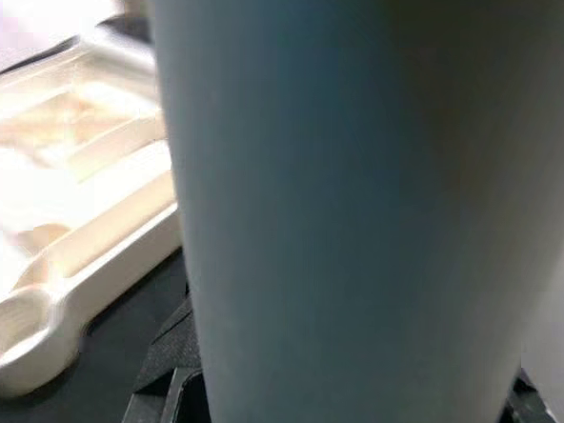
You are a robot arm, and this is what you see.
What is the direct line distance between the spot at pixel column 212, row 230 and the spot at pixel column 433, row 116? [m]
The distance is about 0.031 meters.

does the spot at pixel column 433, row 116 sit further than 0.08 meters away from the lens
no

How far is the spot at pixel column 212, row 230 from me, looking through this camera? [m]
Maybe 0.053 meters.

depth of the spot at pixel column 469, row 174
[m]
That's 0.043 meters.

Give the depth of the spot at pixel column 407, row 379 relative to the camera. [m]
0.054 meters, roughly.

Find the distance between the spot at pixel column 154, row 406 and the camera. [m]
0.061 meters.

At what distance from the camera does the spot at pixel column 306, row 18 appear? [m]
Close to 0.038 meters.

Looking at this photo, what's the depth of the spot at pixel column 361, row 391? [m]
It's 0.055 meters away.

